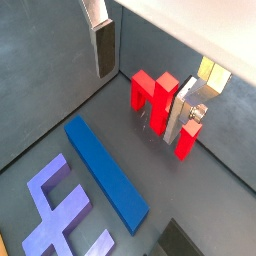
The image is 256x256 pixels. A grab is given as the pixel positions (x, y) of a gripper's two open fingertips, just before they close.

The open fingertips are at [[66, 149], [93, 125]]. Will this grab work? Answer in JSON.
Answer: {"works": false, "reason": "off_balance"}

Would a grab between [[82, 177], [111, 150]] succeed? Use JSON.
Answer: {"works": true}

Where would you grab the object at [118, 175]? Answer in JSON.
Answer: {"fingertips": [[90, 184], [114, 158]]}

